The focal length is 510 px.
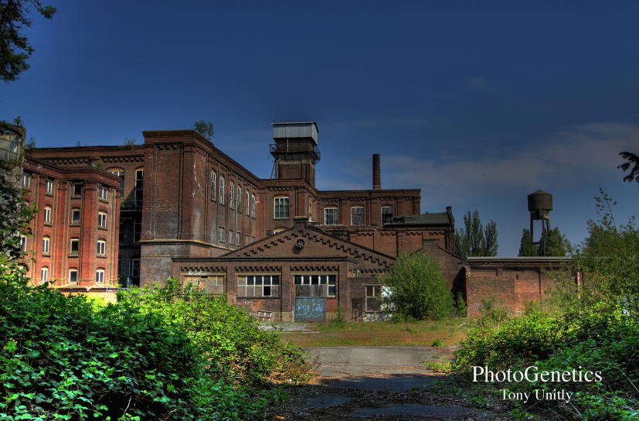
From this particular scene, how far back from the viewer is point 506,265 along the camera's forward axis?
34562 millimetres

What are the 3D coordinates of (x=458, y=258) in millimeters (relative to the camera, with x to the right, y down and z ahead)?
(10620, 3688, 38875)

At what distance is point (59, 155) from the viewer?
1793 inches

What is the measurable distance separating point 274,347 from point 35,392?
7430 mm

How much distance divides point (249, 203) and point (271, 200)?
12.8 feet

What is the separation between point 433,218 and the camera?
1933 inches

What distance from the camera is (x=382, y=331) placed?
2506 centimetres

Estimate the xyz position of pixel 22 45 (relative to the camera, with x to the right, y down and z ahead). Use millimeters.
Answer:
(-6202, -3448, 10641)

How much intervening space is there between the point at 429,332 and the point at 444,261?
50.7 ft

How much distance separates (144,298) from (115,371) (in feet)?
17.6

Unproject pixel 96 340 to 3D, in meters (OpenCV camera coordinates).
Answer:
(-2.73, 1.58, 6.23)

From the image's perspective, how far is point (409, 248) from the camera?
4678 centimetres

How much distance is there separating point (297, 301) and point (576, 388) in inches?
972

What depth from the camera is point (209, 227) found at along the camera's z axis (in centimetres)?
3966

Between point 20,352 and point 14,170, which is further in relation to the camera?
point 14,170

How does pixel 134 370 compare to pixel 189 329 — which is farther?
pixel 189 329

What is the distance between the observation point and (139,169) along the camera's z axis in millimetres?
45344

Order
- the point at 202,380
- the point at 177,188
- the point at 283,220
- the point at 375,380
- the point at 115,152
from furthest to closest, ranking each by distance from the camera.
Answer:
the point at 283,220 → the point at 115,152 → the point at 177,188 → the point at 375,380 → the point at 202,380

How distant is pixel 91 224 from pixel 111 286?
6.37 m

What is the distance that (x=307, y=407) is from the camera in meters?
8.62

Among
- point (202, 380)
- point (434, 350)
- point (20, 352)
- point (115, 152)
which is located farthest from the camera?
point (115, 152)

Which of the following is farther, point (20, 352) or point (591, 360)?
point (591, 360)

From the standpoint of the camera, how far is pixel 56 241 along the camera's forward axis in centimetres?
3988
